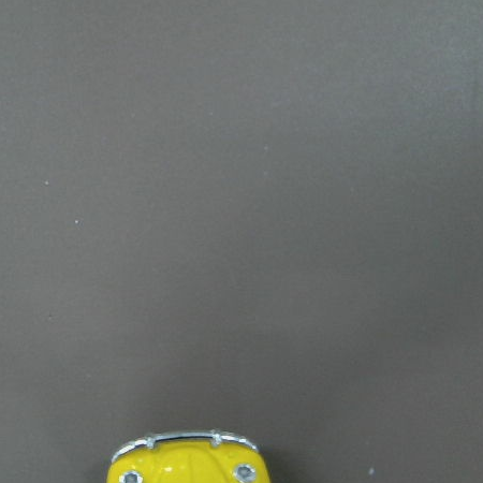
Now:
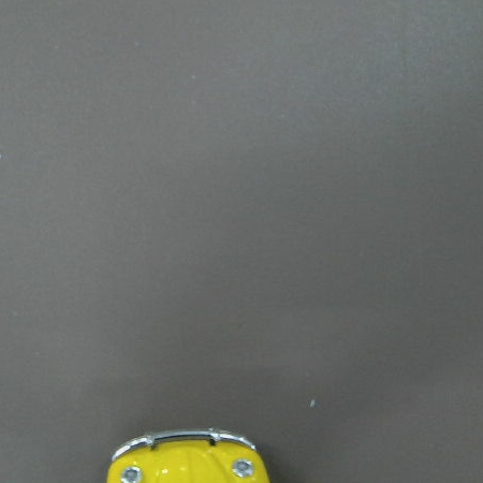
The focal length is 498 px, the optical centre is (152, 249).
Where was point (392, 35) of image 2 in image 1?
[462, 109]
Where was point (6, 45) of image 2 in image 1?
[83, 108]
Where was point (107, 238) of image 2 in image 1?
[177, 303]
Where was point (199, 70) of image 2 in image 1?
[271, 139]
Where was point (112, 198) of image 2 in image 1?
[183, 263]
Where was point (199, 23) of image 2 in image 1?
[272, 91]
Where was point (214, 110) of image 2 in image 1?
[284, 179]
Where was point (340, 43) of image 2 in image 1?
[411, 116]
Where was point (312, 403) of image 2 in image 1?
[369, 469]
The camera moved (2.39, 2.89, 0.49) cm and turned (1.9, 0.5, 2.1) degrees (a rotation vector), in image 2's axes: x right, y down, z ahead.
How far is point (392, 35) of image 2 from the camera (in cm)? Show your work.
In image 1: (462, 109)
Lens distortion: small
Corrected for the turn = (462, 109) rotated by (-1.9, -0.5, -2.1) degrees = (448, 116)
Disparity in y = 116 − 35 = 81 px
Pixels from centre = 116 − 249 = -133 px
Depth = (focal length × move down − pixels from centre × move ahead) ÷ disparity = (498 × 2.89 − (-133) × 0.49) ÷ 81 = (1439.22 − (-65.17)) ÷ 81 = 1504.39 ÷ 81 = 18.6 cm
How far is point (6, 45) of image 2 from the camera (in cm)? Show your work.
In image 1: (83, 108)
Lens distortion: small
Corrected for the turn = (83, 108) rotated by (-1.9, -0.5, -2.1) degrees = (74, 128)
Disparity in y = 128 − 45 = 83 px
Pixels from centre = 128 − 249 = -121 px
Depth = (focal length × move down − pixels from centre × move ahead) ÷ disparity = (498 × 2.89 − (-121) × 0.49) ÷ 83 = (1439.22 − (-59.29)) ÷ 83 = 1498.51 ÷ 83 = 18.1 cm
